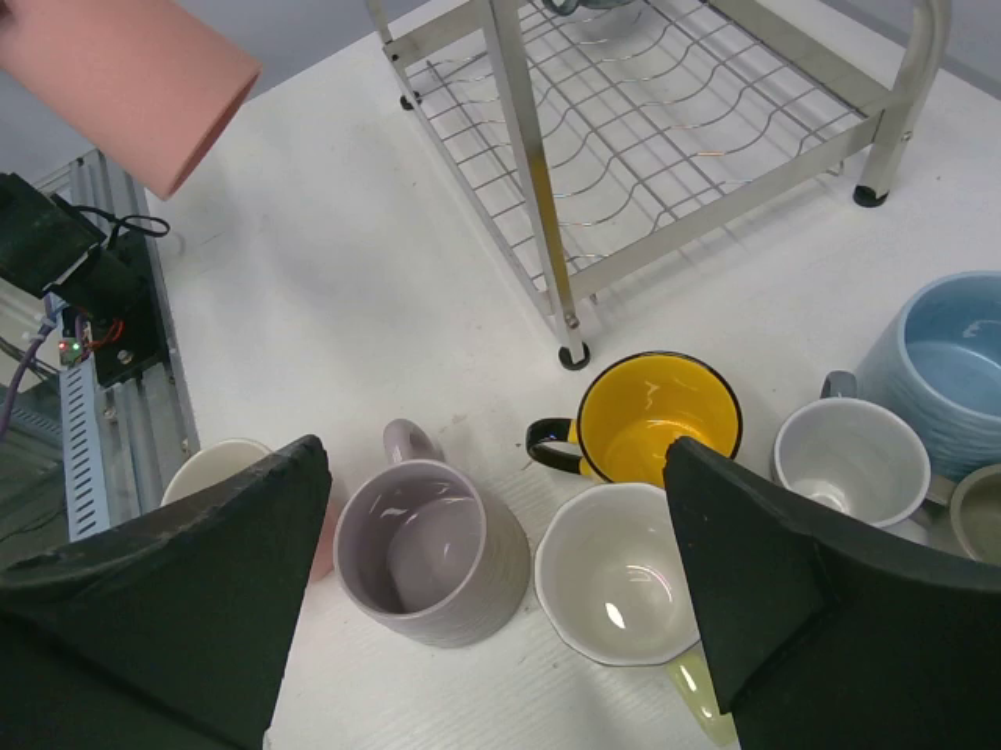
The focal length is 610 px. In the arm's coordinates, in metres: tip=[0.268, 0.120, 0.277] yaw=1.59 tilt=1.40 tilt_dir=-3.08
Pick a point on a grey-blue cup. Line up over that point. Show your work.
Grey-blue cup: at (929, 339)
Where the gripper would land: (603, 613)
Error right in the picture ≈ 0.218 m
Error up in the picture ≈ 0.151 m
Picture right, in the arm's axes = (cos(yaw), sin(yaw)) = (cos(1.59), sin(1.59)) = (-0.019, 1.000)
Picture up, in the arm's axes = (-sin(yaw), cos(yaw)) = (-1.000, -0.019)
Move = error right × picture right + error up × picture up = 0.218 × (-0.019, 1.000) + 0.151 × (-1.000, -0.019) = (-0.155, 0.215) m
Target = tip + move = (0.268, 0.120) + (-0.155, 0.215) = (0.113, 0.335) m
Distance to move = √((-0.155)² + 0.215²) = 0.265 m
Lined up to begin with (within 0.02 m)? 0.265 ≥ 0.02, so no
